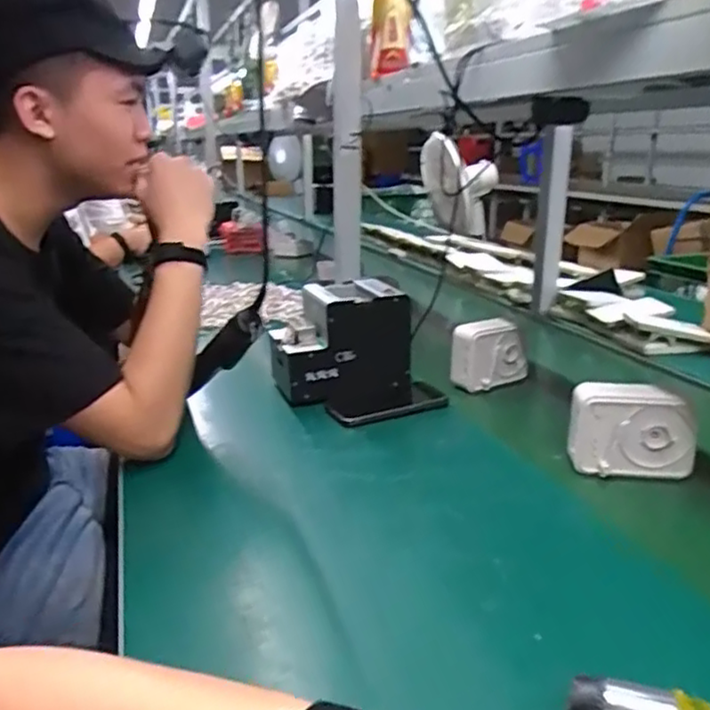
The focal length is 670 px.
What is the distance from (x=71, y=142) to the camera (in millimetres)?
793

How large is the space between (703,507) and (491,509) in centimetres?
22.5

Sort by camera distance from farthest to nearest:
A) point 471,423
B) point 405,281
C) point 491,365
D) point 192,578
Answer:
1. point 405,281
2. point 491,365
3. point 471,423
4. point 192,578

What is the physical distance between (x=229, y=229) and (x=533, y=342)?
1335mm

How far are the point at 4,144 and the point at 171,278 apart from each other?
246 mm

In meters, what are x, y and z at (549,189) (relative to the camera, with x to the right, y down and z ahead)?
(0.411, -0.349, 1.408)

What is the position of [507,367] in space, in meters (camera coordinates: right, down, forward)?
(0.237, 0.020, 1.036)

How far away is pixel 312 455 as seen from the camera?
0.816 m

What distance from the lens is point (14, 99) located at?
28.86 inches

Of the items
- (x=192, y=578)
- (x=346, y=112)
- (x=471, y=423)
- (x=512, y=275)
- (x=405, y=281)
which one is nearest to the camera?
(x=192, y=578)

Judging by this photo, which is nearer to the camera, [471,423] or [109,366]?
[109,366]

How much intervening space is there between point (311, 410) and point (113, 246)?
117.5 centimetres

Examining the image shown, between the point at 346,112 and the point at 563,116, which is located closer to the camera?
the point at 563,116

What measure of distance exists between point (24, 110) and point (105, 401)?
13.65 inches

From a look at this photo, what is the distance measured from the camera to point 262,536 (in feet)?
2.335

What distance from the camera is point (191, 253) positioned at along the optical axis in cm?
84.5

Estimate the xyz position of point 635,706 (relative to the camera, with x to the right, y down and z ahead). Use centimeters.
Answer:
(16.5, 20.6, 39.1)

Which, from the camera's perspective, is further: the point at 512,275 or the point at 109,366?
the point at 512,275

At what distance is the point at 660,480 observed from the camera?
73.7cm

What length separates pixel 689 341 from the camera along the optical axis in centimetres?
116.3

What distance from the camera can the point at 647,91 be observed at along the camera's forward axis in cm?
95.8

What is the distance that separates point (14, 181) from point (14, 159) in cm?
2.8

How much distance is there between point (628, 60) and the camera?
0.568 m
